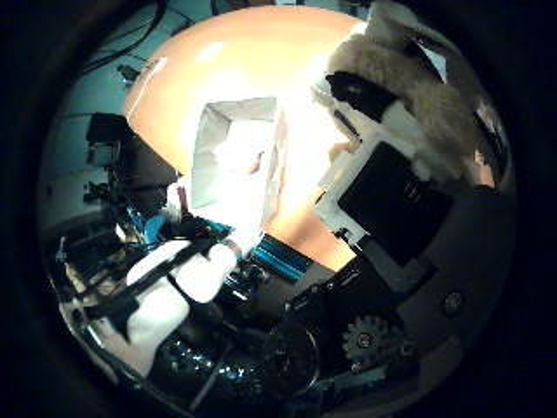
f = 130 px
### Would the point at column 288, row 122 be more than 69 cm from the camera in this shot?
No

### How far into the scene is the point at column 251, row 100, counting from the camera?
The point at column 251, row 100 sits about 27 cm away.

### How far into the scene is the point at column 260, row 101, counting from the camera?
I'd estimate 28 cm.

### Is the point at column 298, row 249 less than 30 cm out from the lens?
No

### Camera-to-point at column 265, row 265 range?
I'd estimate 56 cm.

